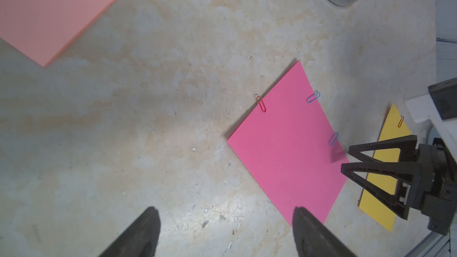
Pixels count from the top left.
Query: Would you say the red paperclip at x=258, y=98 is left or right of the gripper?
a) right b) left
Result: a
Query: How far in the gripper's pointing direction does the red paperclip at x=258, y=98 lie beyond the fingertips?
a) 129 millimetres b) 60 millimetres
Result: a
